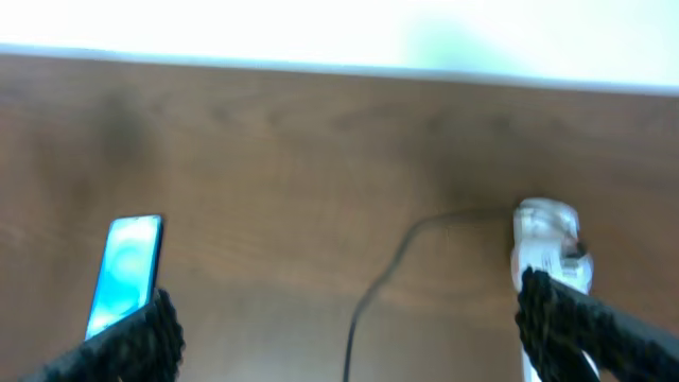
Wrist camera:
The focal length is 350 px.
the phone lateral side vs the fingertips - left
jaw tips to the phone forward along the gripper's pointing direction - 27.1 cm
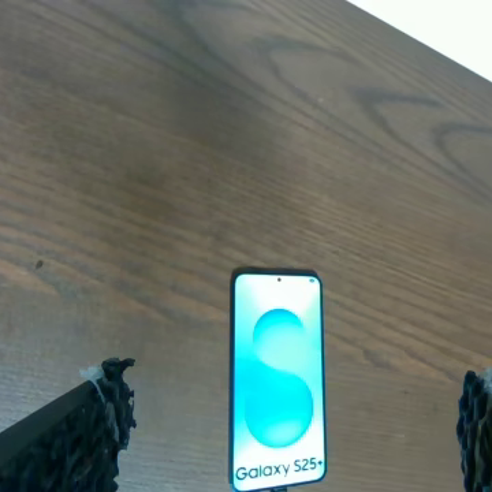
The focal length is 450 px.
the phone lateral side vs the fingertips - left
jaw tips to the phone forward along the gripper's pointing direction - 18.9 cm
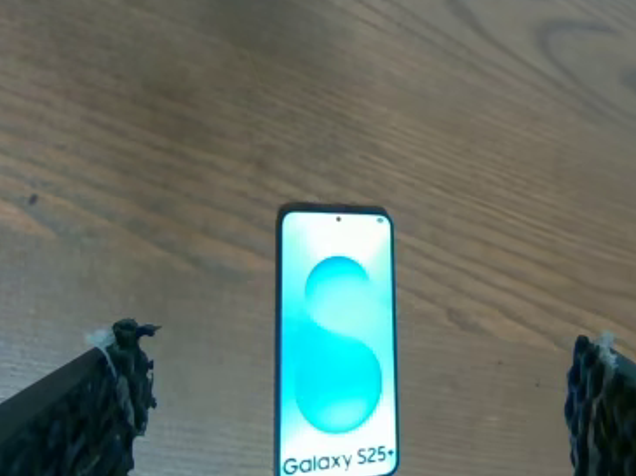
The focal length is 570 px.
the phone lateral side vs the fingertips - left
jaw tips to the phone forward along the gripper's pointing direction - 19.7 cm
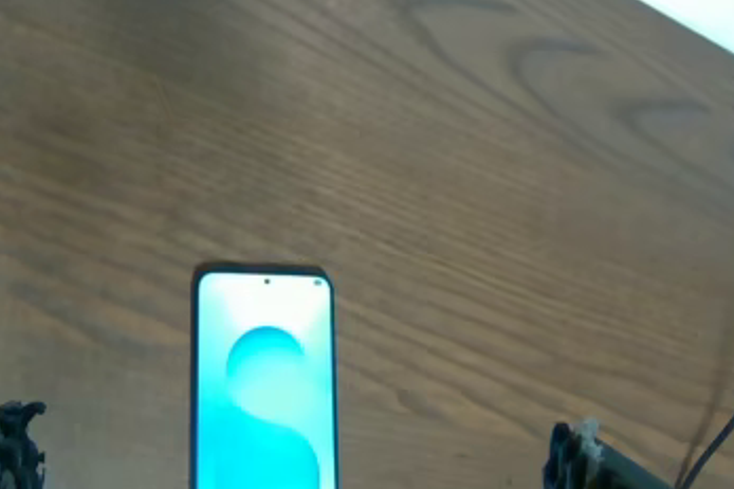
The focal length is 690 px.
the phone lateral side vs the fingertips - left
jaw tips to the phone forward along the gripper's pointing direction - 19.4 cm
